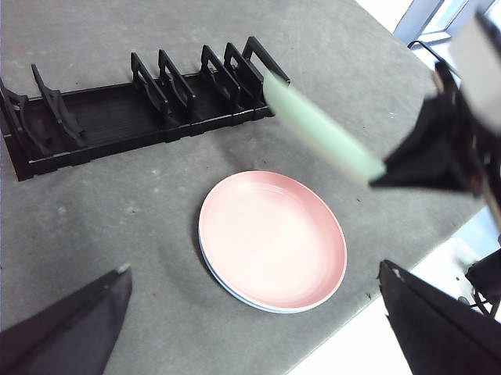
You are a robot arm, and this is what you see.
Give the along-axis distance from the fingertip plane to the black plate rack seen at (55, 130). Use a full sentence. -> The black plate rack seen at (55, 130) lies ahead of the gripper tips, along the gripper axis, by 35.6 cm.
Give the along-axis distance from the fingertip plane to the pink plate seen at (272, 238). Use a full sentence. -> The pink plate seen at (272, 238) lies ahead of the gripper tips, along the gripper axis, by 32.6 cm.
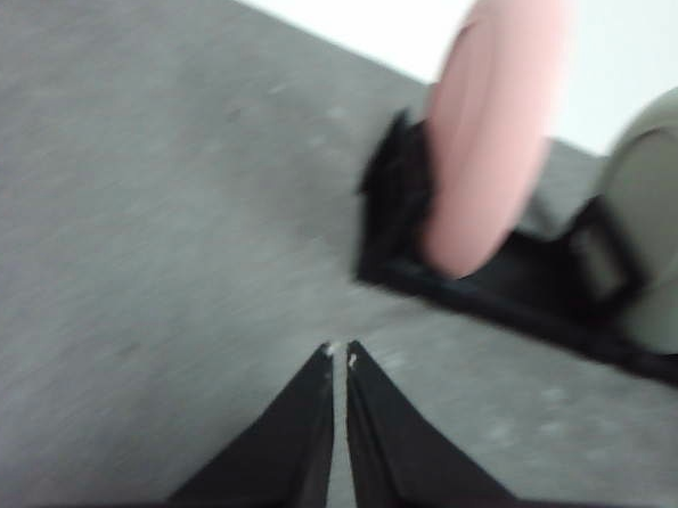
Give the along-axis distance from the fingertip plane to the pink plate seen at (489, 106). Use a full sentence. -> The pink plate seen at (489, 106) lies ahead of the gripper tips, along the gripper axis, by 16.7 cm.
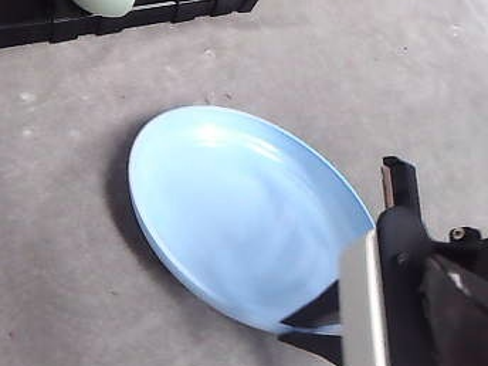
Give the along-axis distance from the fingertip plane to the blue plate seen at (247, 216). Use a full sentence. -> The blue plate seen at (247, 216) lies ahead of the gripper tips, along the gripper axis, by 32.4 cm.
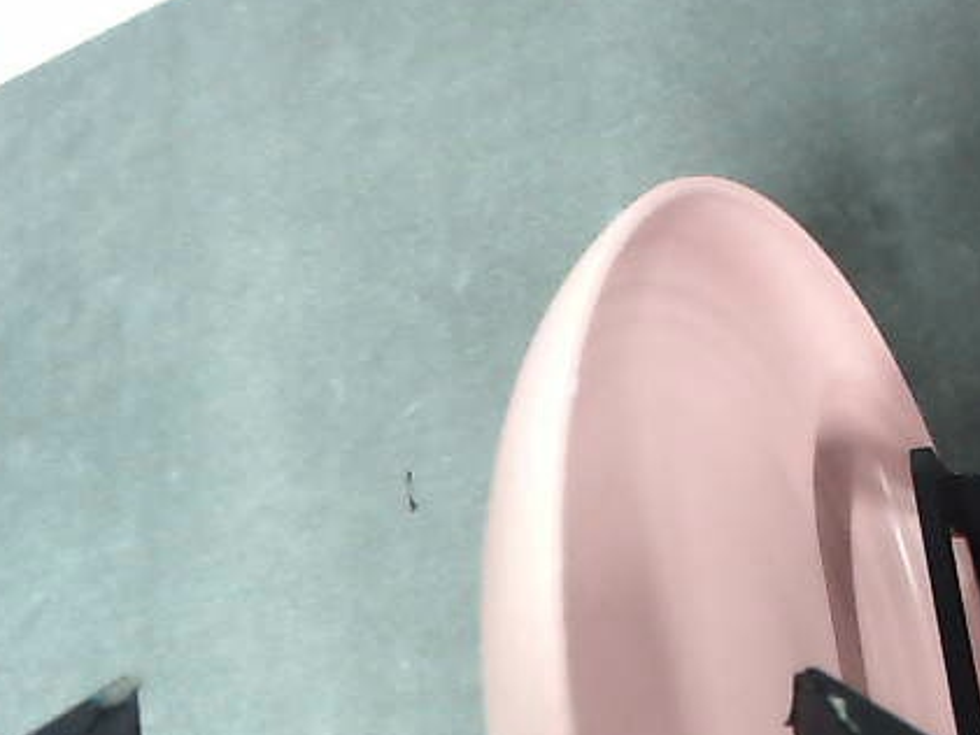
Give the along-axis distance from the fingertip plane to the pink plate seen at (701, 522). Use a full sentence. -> The pink plate seen at (701, 522) lies ahead of the gripper tips, along the gripper axis, by 9.4 cm.
